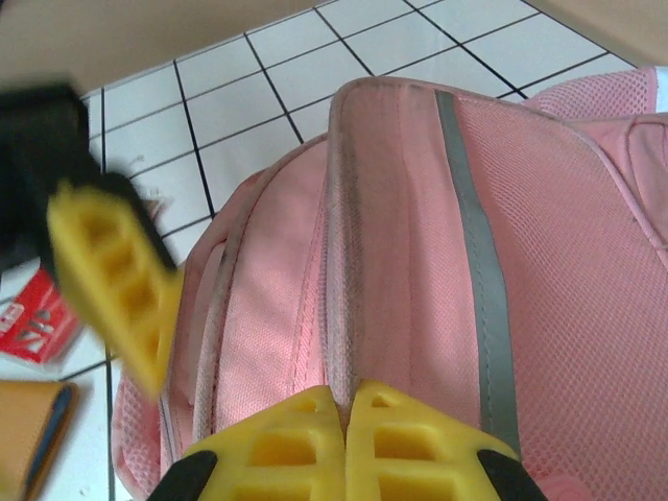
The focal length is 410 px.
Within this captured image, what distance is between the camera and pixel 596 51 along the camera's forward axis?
15.32 inches

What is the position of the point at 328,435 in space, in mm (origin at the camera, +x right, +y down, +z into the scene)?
(-1, 30, 68)

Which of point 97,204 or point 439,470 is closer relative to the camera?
point 439,470

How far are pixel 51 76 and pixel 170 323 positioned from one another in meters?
0.61

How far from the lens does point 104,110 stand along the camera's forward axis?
504 mm

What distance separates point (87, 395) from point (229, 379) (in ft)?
0.72

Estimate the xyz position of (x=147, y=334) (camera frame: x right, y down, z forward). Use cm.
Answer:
(-5.6, 2.4, 12.3)

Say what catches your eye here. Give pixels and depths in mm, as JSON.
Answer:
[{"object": "student bag", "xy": [418, 240], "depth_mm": 156}]

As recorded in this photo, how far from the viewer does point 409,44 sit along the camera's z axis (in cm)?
45.7

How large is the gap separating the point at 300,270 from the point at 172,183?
0.988 feet

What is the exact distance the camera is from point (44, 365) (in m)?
0.30

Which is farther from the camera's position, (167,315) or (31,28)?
(31,28)

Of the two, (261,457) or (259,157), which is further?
(259,157)

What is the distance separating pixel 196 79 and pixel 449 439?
0.53 m

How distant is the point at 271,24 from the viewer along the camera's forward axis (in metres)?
0.55

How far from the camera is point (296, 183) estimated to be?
171 mm

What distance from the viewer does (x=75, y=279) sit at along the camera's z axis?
0.12 m

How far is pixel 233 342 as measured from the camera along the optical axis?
0.434 feet
